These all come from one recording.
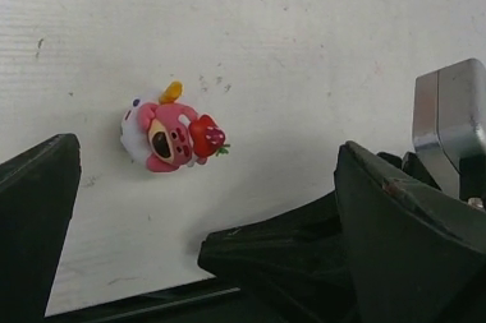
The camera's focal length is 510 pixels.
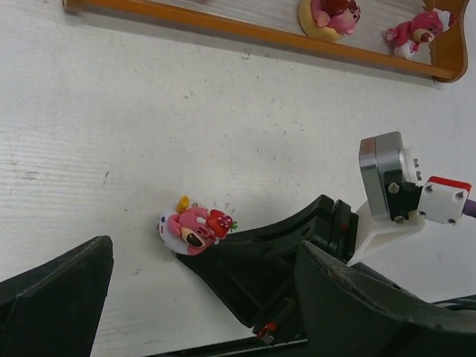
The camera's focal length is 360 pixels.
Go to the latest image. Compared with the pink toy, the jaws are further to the left in the image.
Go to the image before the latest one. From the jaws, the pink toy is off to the left as seen in the photo.
